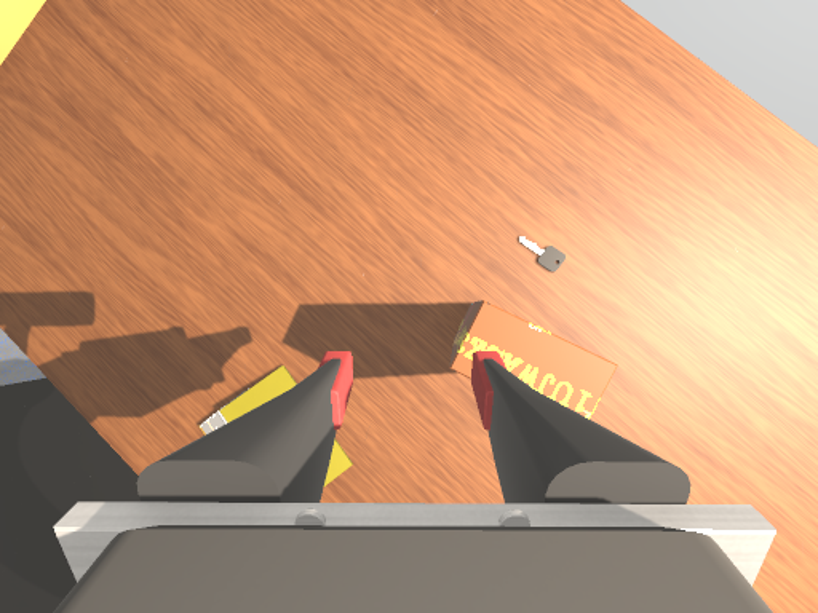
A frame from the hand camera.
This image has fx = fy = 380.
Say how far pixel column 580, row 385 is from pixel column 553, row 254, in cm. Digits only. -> 20.3
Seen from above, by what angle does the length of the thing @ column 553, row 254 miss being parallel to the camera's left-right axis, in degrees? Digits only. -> 36
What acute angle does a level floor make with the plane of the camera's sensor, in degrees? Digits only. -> 8
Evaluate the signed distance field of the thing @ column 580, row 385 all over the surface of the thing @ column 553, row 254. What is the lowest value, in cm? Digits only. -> 5.9
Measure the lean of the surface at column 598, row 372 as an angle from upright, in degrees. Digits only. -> 90
